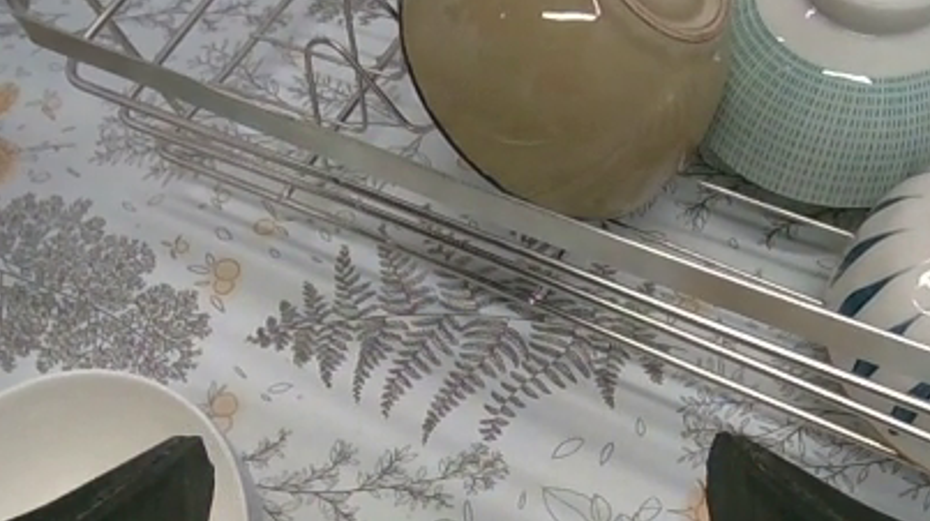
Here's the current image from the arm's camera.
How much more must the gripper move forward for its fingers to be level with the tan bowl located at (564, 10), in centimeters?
In the pointing direction, the distance still to close between the jaws and the tan bowl located at (564, 10) is 14.6 cm.
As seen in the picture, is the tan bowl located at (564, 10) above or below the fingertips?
The tan bowl located at (564, 10) appears above the fingertips in the picture.
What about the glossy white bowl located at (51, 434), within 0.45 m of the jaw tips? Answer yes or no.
yes
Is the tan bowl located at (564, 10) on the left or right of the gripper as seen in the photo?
The lateral correction needed for the tan bowl located at (564, 10) is to the right.
